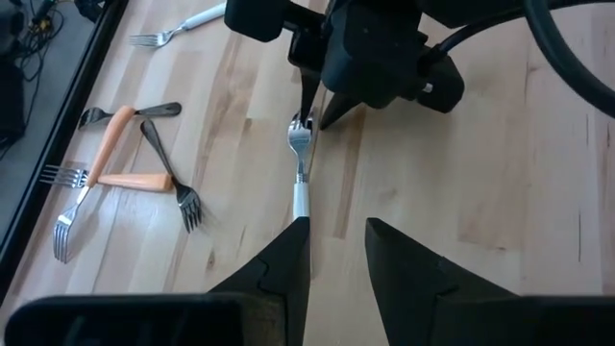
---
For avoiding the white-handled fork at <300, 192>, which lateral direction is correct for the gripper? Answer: right
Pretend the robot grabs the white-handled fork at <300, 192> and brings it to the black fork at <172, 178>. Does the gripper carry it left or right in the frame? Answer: left
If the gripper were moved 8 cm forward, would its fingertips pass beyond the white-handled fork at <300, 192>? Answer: no
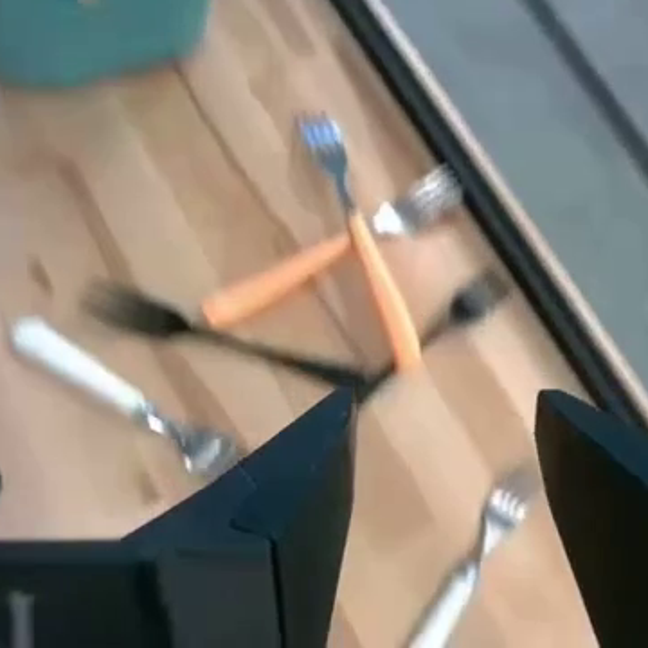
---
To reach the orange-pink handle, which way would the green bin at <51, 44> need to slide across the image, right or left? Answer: right
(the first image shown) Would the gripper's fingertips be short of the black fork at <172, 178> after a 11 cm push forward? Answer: yes
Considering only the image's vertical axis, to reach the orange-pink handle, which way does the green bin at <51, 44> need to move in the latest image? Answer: down
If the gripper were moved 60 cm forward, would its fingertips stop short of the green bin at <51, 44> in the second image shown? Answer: no
